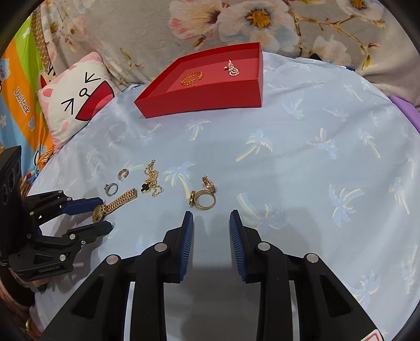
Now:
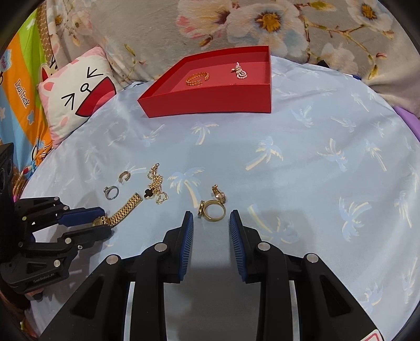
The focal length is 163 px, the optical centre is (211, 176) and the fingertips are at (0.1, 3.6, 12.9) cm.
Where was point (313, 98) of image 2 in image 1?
[304, 91]
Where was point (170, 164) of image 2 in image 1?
[166, 160]
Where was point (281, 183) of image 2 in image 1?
[270, 172]
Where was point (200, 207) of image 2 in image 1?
[191, 197]
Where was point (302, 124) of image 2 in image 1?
[293, 117]
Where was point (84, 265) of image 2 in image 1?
[86, 258]
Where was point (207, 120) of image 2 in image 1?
[200, 117]
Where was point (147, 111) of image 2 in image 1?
[144, 112]
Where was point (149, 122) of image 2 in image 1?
[147, 122]
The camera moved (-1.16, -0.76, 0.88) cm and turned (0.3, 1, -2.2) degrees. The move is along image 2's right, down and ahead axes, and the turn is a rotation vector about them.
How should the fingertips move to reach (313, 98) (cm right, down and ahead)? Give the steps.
Same point in image 1: (304, 91)
Lens distortion: too large to triangulate
Depth by eye ~ 22.3 cm
Right of the camera ~ 18.2 cm
Down from the camera ~ -13.8 cm
Offset = (right, down, depth) - fingertips = (18.2, -13.8, 22.3) - (0.1, 3.6, 12.9) = (18.1, -17.4, 9.4) cm
Would the fingertips close on that exact spot? no
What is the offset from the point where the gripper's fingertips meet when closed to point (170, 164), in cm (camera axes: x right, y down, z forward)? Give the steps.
Same point in image 1: (166, 160)
Lens distortion: small
Corrected for the turn = (166, 160) rotated by (-0.3, -1, 2.2) degrees = (164, 159)
Disparity in x = 164 - 170 = -6 px, too small to triangulate
Depth by eye ~ 19.4 cm
Right of the camera = (x - centre x) * depth / focal length = (170 - 211) * 19.4 / 163 = -4.9 cm
Down from the camera = (y - centre y) * depth / focal length = (164 - 176) * 19.4 / 163 = -1.4 cm
Offset = (right, down, depth) - fingertips = (-4.9, -1.4, 19.4) - (0.1, 3.6, 12.9) = (-5.0, -5.0, 6.5) cm
Would the fingertips close on that exact spot? no
